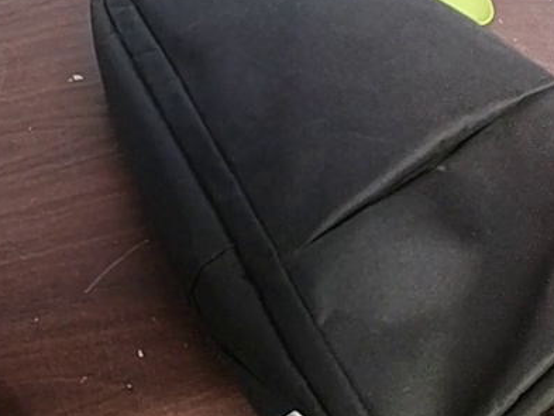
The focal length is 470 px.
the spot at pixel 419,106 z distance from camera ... 8.3 inches
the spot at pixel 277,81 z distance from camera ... 9.2 inches
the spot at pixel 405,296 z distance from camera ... 7.3 inches
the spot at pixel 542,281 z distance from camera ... 6.5 inches
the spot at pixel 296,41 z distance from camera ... 9.5 inches
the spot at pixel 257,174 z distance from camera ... 8.5 inches
